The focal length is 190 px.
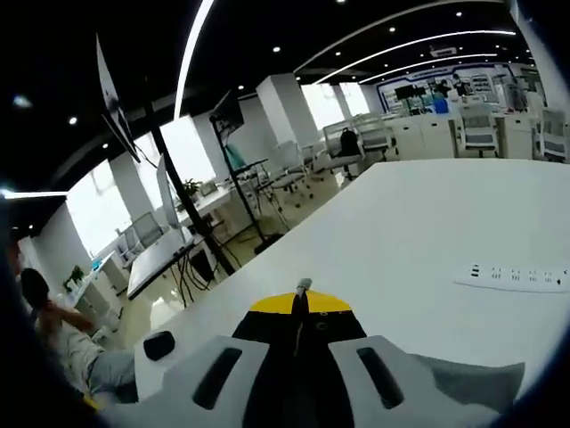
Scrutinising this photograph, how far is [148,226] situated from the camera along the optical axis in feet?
8.392

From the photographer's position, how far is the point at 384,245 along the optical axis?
1.137ft

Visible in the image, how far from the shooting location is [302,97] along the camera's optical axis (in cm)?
401.3

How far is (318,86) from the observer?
16.308 ft

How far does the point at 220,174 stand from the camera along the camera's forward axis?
4147 millimetres

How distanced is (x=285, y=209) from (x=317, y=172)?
130.3 cm

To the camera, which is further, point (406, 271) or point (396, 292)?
point (406, 271)

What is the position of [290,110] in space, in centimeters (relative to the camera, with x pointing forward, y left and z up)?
(387.7, 8.3, 221.7)

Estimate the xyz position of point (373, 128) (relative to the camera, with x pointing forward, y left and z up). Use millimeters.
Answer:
(2292, -1099, 1096)

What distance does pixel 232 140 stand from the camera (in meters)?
4.235

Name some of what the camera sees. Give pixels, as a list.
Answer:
- power strip (521, 277)

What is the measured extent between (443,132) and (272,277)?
94.60 inches

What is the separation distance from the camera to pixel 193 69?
2.276m

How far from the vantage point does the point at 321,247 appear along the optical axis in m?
0.431

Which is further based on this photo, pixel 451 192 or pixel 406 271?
pixel 451 192

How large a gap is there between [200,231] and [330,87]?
20.665 ft

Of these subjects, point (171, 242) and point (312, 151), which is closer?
point (171, 242)

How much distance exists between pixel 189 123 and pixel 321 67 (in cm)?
380.8
